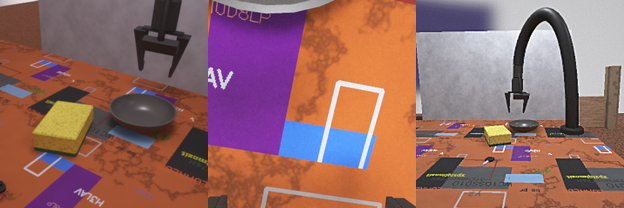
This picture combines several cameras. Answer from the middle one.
What's the 3D distance pixel (229, 138) to pixel (278, 73) in m? Just the number. 0.050
What's the spatial distance between pixel (331, 66) and pixel (336, 131) in m? Just the number. 0.040
depth from camera for pixel (336, 131)
Answer in m. Just the number. 0.128
how far away is pixel (331, 66) from the camera in this shot
Answer in m. Just the number. 0.119
Where along the depth axis is pixel (330, 104), counting from the camera in m? Just the number. 0.124
What depth does the camera see pixel (215, 19) at in m? Just the number. 0.102
What's the camera's distance to pixel (391, 58) in m? Just the number. 0.126
Checking: how far is pixel (229, 138) from my camera right now in m? Just the number. 0.115
